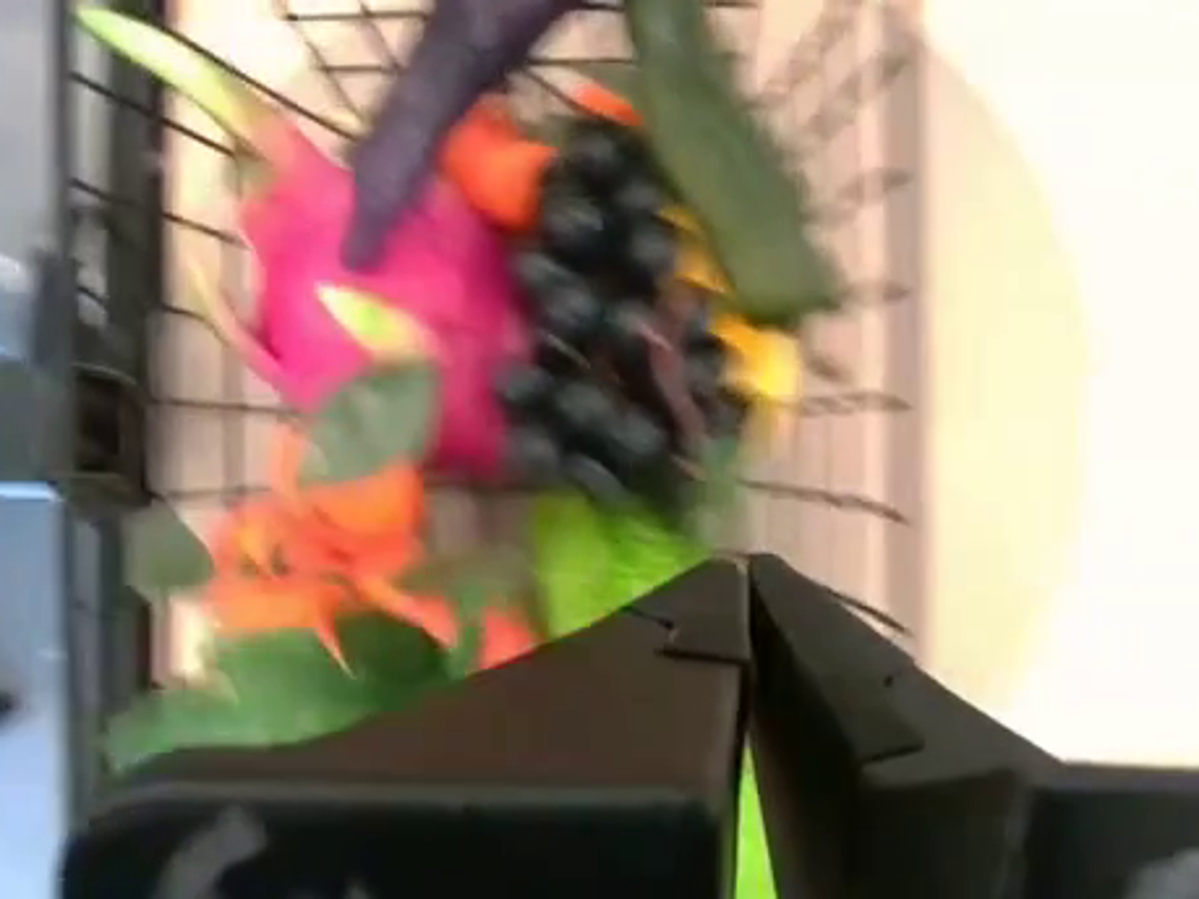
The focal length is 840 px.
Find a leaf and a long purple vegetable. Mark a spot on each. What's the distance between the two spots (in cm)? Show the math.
Leaf: at (374, 422), depth ~ 22.2 cm
Long purple vegetable: at (450, 56), depth ~ 21.0 cm
Offset across the image ~ 9.4 cm
Depth offset = 22.2 - 21.0 = 1.2 cm
Distance = sqrt(offset across the image**2 + depth offset**2) = sqrt(9.4**2 + 1.2**2) = 9.5 cm
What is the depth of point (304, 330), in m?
0.23
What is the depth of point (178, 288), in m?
0.34
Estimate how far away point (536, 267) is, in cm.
23.0
